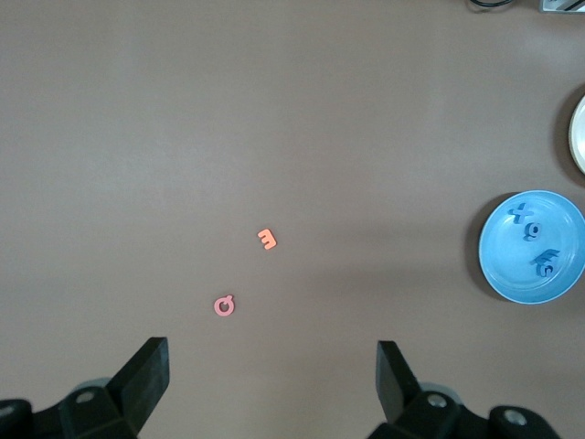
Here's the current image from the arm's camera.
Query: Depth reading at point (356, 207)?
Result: approx. 0.609 meters
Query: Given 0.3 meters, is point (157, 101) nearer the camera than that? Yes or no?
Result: no
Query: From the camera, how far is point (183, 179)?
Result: approx. 0.591 meters
